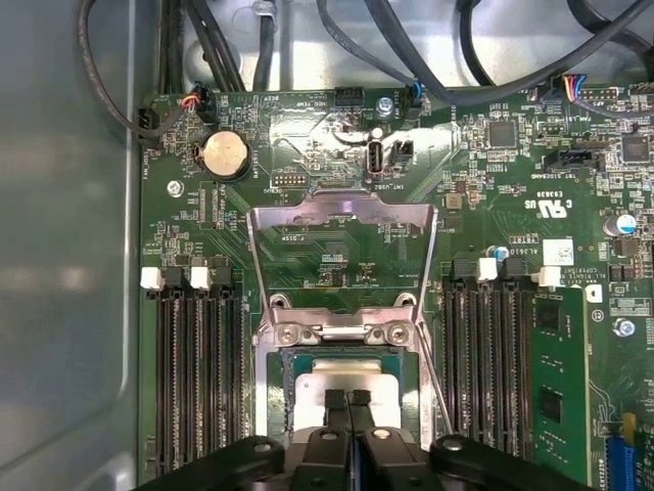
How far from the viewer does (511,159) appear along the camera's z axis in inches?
7.00

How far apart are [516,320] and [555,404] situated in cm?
3.5

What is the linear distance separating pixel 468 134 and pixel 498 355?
3.80 inches

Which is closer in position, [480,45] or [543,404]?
[543,404]

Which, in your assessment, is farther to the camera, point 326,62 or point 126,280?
point 326,62

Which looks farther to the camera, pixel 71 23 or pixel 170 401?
pixel 170 401

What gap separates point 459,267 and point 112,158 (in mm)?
147

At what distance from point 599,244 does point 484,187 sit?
0.06m

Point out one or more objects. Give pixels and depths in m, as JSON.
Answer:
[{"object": "cpu cover", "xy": [307, 212], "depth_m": 0.177}]

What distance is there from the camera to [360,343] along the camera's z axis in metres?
0.17

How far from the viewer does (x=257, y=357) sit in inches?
6.86

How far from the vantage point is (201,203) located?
0.595 ft

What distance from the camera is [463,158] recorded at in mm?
179

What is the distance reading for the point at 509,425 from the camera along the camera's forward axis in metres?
0.17

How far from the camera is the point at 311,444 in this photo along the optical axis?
108mm

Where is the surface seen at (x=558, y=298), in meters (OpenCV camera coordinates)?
(0.087, 0.018, 0.150)

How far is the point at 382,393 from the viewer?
16.4 centimetres

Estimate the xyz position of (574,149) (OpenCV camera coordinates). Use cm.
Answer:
(10.5, -4.2, 16.9)
